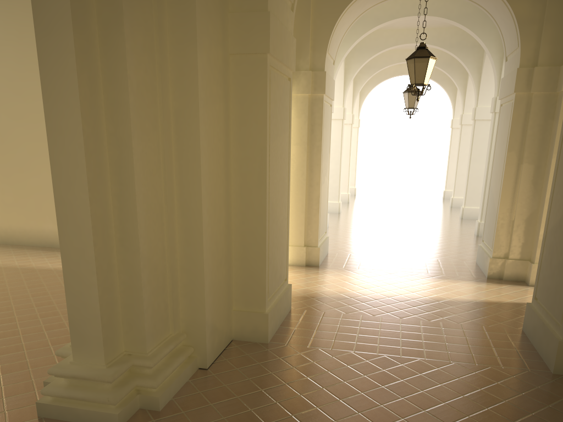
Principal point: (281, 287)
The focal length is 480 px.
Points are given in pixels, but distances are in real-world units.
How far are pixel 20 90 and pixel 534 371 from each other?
1201 centimetres

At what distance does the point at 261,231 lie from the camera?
20.1 ft

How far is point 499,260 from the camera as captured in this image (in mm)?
9794

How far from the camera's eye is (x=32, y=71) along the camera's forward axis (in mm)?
11014

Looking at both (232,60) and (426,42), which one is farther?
(426,42)

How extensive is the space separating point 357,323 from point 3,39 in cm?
1040

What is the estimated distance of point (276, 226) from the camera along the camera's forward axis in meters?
6.61

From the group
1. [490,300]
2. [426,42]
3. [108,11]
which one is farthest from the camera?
[426,42]

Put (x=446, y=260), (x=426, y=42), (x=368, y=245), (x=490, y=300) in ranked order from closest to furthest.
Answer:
(x=490, y=300), (x=446, y=260), (x=368, y=245), (x=426, y=42)

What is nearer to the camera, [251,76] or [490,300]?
[251,76]

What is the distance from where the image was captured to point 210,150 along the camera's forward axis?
17.2 ft

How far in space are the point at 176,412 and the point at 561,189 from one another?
212 inches

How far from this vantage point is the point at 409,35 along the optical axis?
17.1 meters

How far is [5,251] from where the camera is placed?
11664 mm

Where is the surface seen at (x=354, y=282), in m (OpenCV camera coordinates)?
(1.44, -0.11, 9.49)

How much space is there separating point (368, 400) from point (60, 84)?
4.10m

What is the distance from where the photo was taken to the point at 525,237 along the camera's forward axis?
9.52m

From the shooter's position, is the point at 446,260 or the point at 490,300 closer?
the point at 490,300

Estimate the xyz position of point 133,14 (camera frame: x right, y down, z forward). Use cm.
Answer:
(-129, -238, 418)

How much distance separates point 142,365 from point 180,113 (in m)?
2.60

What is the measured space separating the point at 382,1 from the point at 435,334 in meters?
7.49

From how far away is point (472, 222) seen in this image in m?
17.5

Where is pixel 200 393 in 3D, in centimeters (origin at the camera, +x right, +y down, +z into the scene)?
(-87, 113, 516)
